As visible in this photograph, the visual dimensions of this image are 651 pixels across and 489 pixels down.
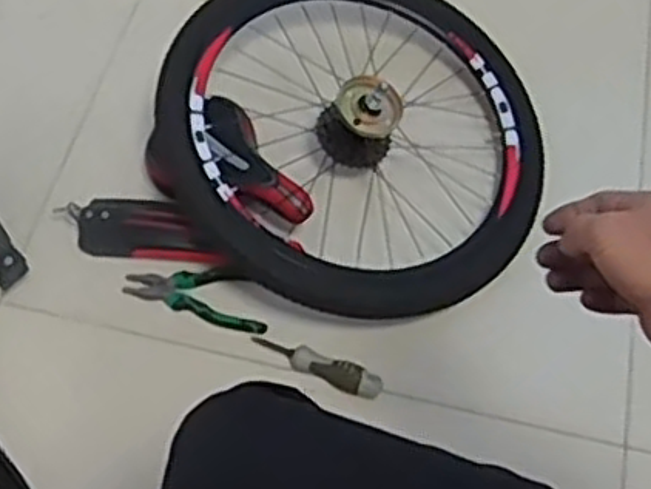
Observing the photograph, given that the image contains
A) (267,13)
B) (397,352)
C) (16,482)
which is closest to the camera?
(16,482)

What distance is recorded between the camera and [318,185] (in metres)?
1.300

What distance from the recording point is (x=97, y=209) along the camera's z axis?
125.2cm

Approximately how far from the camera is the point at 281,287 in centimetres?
114.8

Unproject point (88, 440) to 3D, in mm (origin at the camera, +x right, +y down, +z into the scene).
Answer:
(-285, 233, 1172)

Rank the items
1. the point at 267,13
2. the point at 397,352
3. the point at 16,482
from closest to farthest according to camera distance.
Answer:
the point at 16,482 < the point at 397,352 < the point at 267,13

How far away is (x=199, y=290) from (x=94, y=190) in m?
0.205

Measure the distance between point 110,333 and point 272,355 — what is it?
208 mm

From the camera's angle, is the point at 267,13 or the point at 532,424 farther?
the point at 267,13

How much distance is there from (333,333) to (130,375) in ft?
0.848

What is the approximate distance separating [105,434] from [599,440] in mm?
596

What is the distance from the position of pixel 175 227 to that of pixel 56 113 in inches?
11.04

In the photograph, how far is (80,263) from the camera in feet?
4.055

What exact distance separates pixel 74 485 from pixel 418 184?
573 mm

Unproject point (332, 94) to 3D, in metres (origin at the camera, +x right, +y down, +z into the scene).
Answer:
(0.009, -0.204, 1.264)

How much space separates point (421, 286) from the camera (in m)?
1.173

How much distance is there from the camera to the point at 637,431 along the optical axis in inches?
45.07

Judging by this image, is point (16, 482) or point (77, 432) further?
point (77, 432)

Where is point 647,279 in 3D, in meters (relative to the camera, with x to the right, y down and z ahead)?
(0.191, 0.021, 0.557)

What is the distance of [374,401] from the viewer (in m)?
1.174

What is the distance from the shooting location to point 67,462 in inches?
45.73

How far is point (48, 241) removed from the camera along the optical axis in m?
1.245
